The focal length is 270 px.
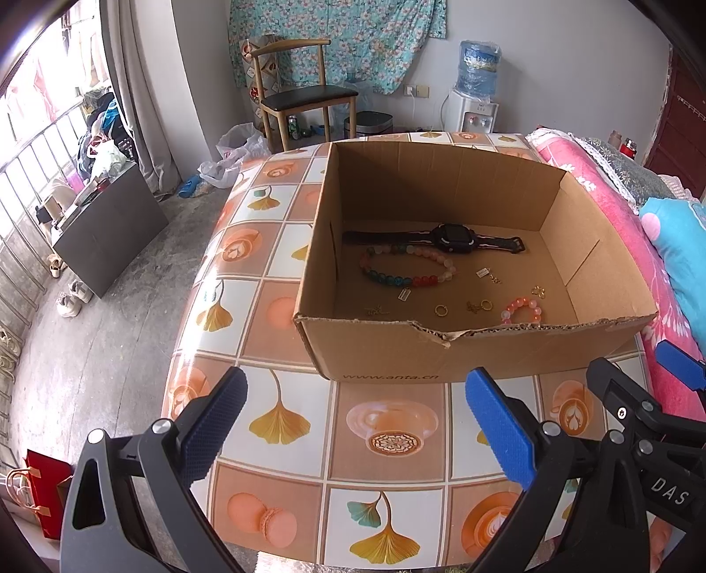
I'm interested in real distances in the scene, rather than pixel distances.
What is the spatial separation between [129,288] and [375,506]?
1292mm

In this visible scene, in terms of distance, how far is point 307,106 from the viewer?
3.129 ft

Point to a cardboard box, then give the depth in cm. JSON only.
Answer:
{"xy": [441, 357], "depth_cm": 16.7}

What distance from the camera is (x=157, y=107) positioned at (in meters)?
0.916

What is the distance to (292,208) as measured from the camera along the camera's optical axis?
37.1 centimetres

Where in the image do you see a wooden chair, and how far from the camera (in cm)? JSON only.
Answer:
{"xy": [305, 97], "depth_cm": 97.4}

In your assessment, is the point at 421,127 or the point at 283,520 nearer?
the point at 283,520

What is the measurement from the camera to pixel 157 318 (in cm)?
82.7

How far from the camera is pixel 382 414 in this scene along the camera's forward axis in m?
0.211

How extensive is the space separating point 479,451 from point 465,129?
1787 millimetres

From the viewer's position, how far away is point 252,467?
0.185m

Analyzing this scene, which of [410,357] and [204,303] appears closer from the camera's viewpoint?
[410,357]

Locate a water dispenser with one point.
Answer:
(475, 93)

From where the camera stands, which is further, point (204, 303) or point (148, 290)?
point (148, 290)

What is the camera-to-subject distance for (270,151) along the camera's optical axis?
4.173 ft

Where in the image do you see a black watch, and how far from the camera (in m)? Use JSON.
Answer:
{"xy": [450, 238], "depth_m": 0.299}

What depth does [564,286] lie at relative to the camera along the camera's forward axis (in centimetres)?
27.3

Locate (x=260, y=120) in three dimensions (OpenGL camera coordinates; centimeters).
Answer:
(-57.7, 109.8, -135.7)

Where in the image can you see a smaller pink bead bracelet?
[523,310]

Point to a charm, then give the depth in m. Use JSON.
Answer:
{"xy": [481, 305], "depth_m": 0.262}

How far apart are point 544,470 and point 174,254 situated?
4.263 feet

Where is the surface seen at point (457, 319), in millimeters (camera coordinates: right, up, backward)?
(103, -22, -255)

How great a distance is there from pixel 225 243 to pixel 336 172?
181 mm
